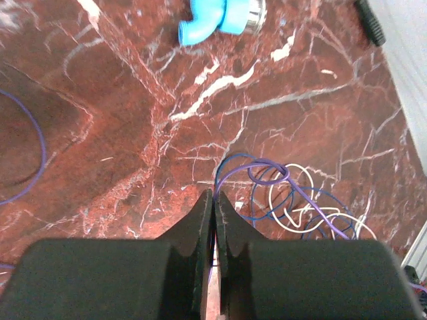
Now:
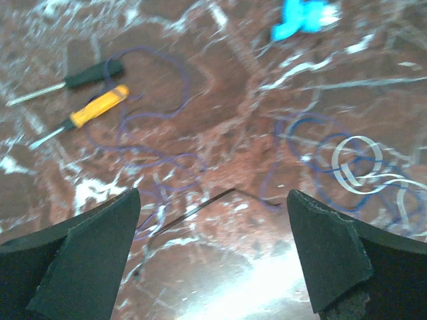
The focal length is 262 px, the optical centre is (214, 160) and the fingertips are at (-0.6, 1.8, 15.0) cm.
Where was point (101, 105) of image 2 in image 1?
out of view
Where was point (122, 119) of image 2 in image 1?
out of view
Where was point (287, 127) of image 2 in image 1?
[213, 170]
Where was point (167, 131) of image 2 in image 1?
[16, 220]
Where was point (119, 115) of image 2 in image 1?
out of view
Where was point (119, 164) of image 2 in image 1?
out of view
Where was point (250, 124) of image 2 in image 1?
[163, 175]
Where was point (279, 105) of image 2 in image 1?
[199, 141]
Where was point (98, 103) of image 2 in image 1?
out of view
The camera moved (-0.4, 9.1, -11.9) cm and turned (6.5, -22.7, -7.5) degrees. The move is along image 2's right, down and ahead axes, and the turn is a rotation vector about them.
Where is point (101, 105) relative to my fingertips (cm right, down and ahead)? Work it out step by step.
Match in image 1: out of view, so can't triangulate
Estimated depth ≈ 31.8 cm
Right of the camera ≈ -13.9 cm
Down from the camera ≈ -6.8 cm
From the fingertips = (right, down, depth) - fingertips = (-13.9, -6.8, 31.8) - (-0.6, 1.8, 15.0) = (-13.3, -8.6, 16.8) cm
If I closed now, would that point be between the fingertips? no
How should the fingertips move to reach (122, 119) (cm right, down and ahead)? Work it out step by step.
Match in image 1: out of view, so can't triangulate
Estimated depth ≈ 33.5 cm
Right of the camera ≈ -11.8 cm
Down from the camera ≈ -5.4 cm
From the fingertips = (right, down, depth) - fingertips = (-11.8, -5.4, 33.5) - (-0.6, 1.8, 15.0) = (-11.2, -7.2, 18.5) cm
If I closed now, would that point be between the fingertips? no
